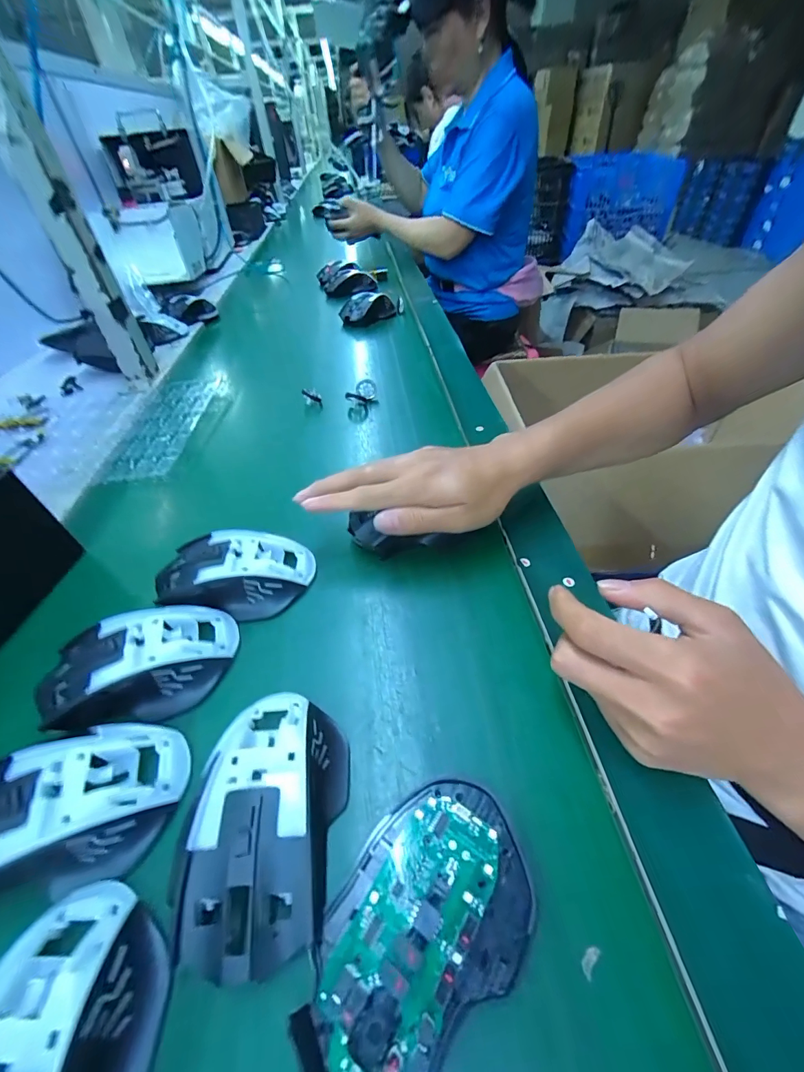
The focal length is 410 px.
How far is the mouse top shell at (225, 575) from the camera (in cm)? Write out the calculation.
Opposite edges: (173, 559), (307, 590)
True size ≈ 10.3 cm
Apparent size = √((307 − 173)² + (590 − 559)²) = 138 px
Distance from the camera = focal length × true size / apparent size = 410 × 10.3 / 138 = 30.6 cm
